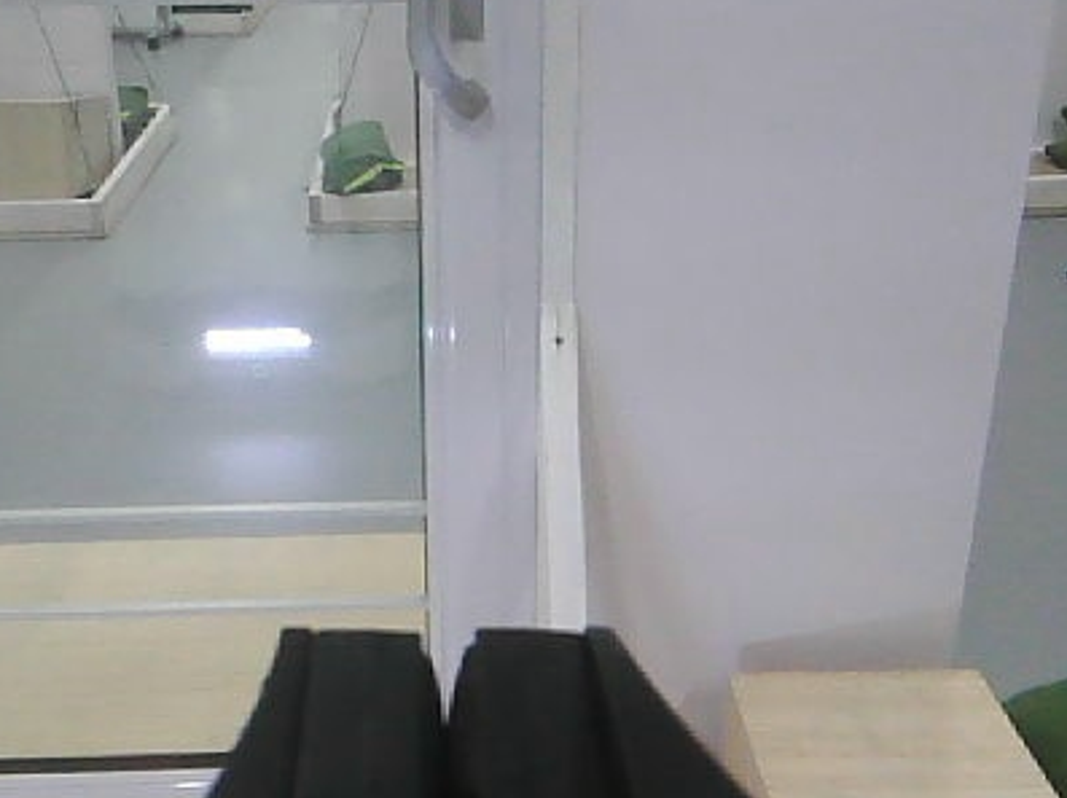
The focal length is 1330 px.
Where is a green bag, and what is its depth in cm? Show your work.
Pixel: (361, 165)
Endpoints: (359, 121), (365, 191)
Size in pixels = √((365 - 359)² + (191 - 121)²) = 70 px
Actual size ≈ 5.9 cm
Depth = focal length · actual size / size in pixels = 1330 · 5.9 / 70 = 112.1 cm
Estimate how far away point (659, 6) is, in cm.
108.8
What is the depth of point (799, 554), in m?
1.272
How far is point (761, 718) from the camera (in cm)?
122.3
